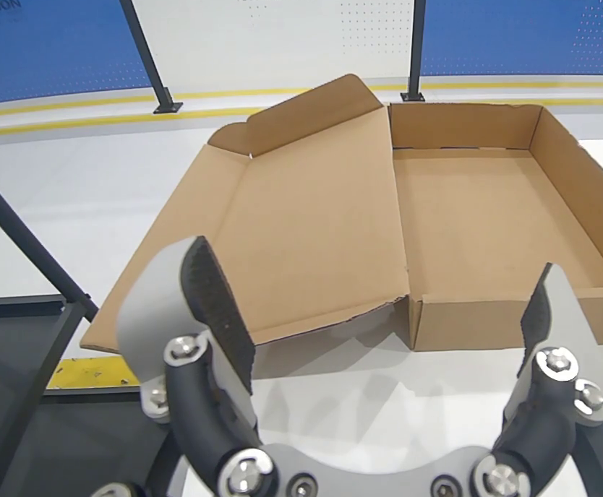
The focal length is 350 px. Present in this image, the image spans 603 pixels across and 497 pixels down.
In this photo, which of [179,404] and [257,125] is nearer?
[179,404]

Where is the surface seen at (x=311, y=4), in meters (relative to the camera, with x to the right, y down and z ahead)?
(0.046, -1.235, 1.736)

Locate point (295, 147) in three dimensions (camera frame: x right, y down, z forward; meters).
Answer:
(-0.007, -0.132, 0.458)

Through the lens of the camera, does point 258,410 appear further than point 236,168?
No

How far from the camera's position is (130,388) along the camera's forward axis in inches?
32.32

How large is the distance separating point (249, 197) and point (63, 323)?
36.0cm

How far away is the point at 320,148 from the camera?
0.42 meters

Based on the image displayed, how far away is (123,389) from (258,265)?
68.6cm

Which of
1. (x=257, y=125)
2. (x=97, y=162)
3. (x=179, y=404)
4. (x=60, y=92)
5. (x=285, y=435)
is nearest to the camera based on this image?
(x=179, y=404)

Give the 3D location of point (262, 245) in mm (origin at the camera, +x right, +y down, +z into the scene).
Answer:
(-35, -3, 334)

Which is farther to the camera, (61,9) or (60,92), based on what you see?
(60,92)

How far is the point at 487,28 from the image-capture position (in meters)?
1.73

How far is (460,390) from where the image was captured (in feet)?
0.76

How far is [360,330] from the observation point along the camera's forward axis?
282 mm

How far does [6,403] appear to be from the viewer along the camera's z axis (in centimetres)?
48.2

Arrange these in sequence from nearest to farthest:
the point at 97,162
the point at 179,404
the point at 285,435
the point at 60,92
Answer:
1. the point at 179,404
2. the point at 285,435
3. the point at 97,162
4. the point at 60,92

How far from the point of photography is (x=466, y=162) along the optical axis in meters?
0.43

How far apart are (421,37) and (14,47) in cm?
219.8

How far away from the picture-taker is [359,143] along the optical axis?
0.38 metres

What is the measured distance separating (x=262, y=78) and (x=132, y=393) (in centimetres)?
177.1

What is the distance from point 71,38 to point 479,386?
2475 mm

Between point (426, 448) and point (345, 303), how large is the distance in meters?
0.11

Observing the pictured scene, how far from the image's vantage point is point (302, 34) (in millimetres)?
1842
